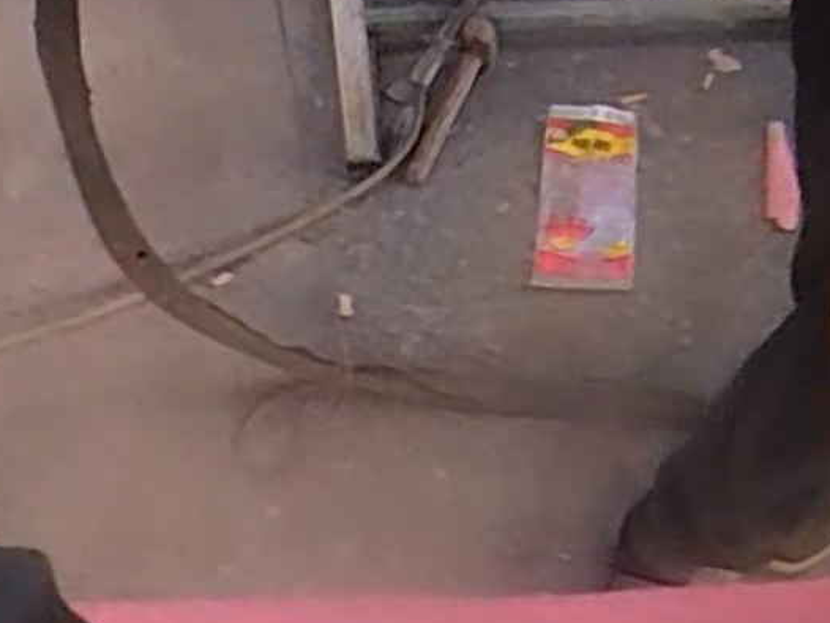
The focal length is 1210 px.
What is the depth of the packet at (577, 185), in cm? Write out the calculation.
Edge pixels: (589, 104), (581, 290)
Physical size ≈ 24.5 cm
Size in pixels = √((589 - 581)² + (290 - 104)²) = 186 px
Distance = focal length · physical size / size in pixels = 1210 · 24.5 / 186 = 159.4 cm
